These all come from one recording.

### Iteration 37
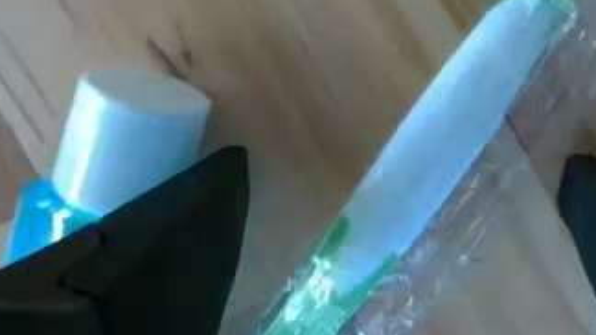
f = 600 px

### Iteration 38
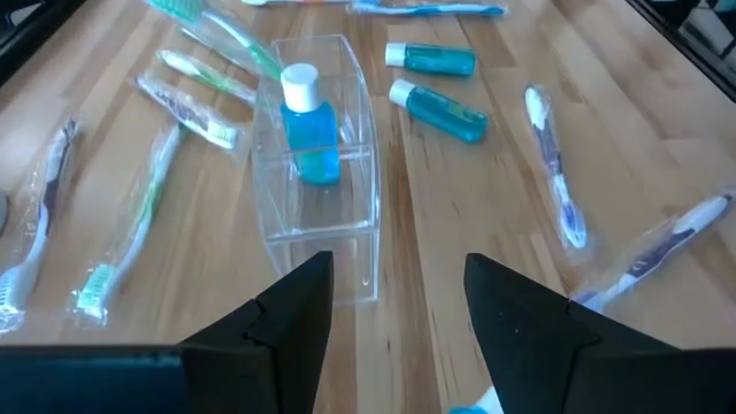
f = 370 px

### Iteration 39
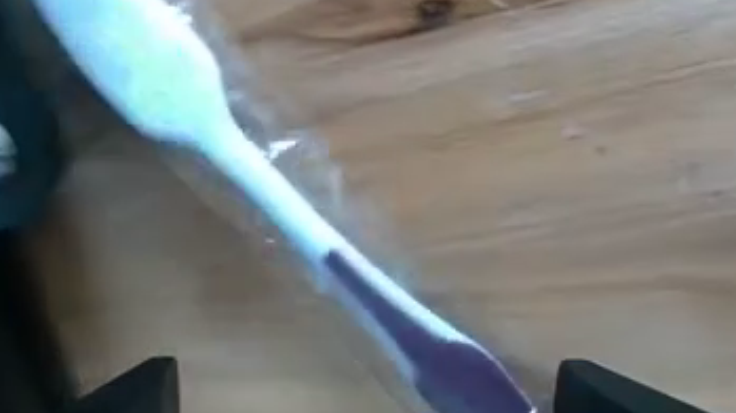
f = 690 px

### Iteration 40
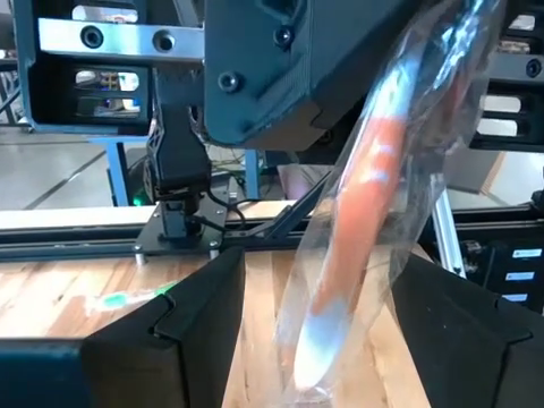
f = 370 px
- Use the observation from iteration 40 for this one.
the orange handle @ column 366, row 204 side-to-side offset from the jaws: Right by 0.008 meters
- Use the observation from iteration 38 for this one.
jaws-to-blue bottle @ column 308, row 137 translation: Left by 0.052 meters, up by 0.016 meters and forward by 0.156 meters
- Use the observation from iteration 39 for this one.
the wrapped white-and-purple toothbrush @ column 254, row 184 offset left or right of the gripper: Left by 0.017 meters
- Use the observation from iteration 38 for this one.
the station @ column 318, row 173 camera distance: 0.281 meters
